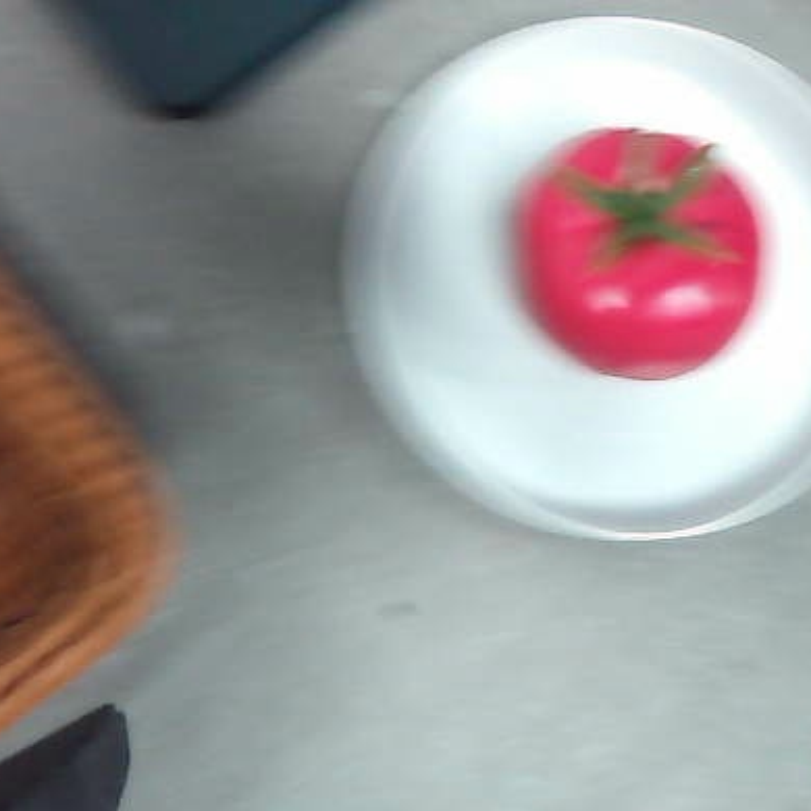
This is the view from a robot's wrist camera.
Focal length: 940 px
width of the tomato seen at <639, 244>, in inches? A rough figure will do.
3 inches
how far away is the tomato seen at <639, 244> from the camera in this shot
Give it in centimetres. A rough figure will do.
30 centimetres
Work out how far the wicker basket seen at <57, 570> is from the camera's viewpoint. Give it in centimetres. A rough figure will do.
33 centimetres
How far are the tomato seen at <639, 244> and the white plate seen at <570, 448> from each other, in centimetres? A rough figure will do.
8 centimetres
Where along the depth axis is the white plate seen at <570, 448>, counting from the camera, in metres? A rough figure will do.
0.34 metres
